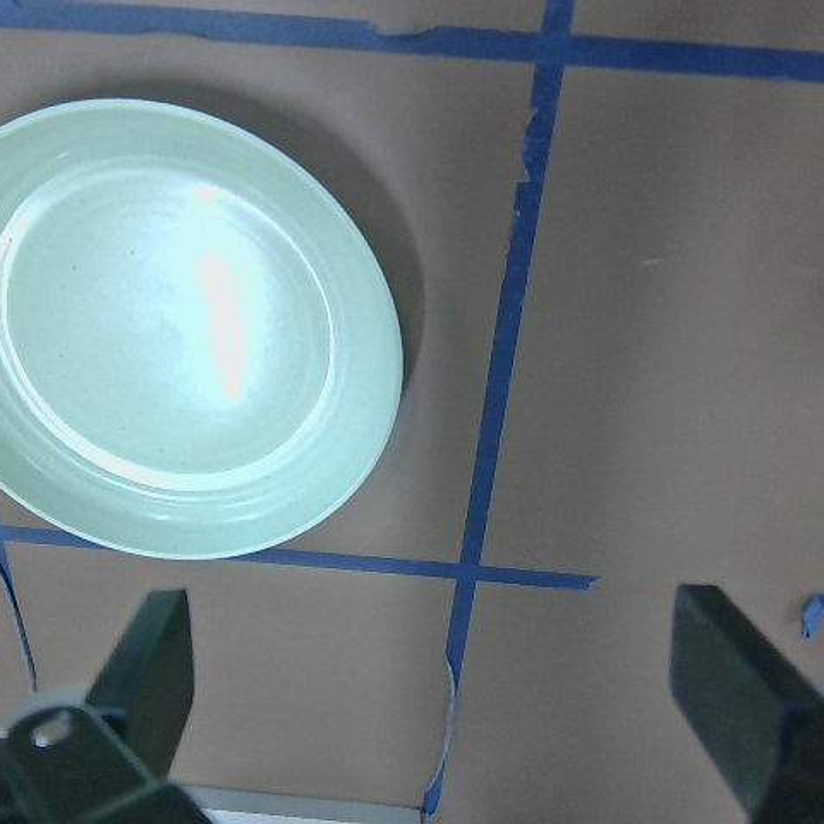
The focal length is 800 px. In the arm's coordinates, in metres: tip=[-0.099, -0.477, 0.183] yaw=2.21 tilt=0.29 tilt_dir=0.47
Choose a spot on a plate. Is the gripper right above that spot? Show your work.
Plate: at (150, 318)
Spot straight below the gripper: (432, 289)
Gap right in the image: about -0.114 m
Gap up in the image: about -0.011 m
Image right, in the arm's axes = (cos(yaw), sin(yaw)) = (cos(2.21), sin(2.21)) = (-0.597, 0.803)
Image up, in the arm's axes = (-sin(yaw), cos(yaw)) = (-0.803, -0.597)
Move = gap right * image right + gap up * image up = -0.114 * (-0.597, 0.803) + (-0.011) * (-0.803, -0.597) = (0.077, -0.085) m
Goal = tip + move = (-0.099, -0.477) + (0.077, -0.085) = (-0.022, -0.562) m
Distance to move = sqrt(0.077^2 + (-0.085)^2) = 0.115 m
Lined up (within 0.02 m)? 0.115 >= 0.02, so no
